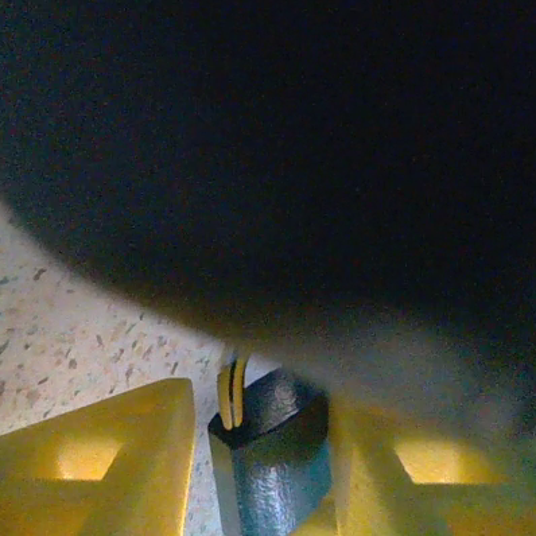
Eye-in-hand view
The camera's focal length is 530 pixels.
How far left/right must the TCP travel to sit in line with the small silvery padlock (cm)?
0.2 cm right

Please report the up or down distance, in the wrist camera image, between the gripper's pointing line and the small silvery padlock. (Unit: cm)
0.2 cm down

In this picture, how far from the camera is the small silvery padlock?
(a) 26.3 cm (b) 9.1 cm (c) 44.7 cm (d) 15.5 cm
b

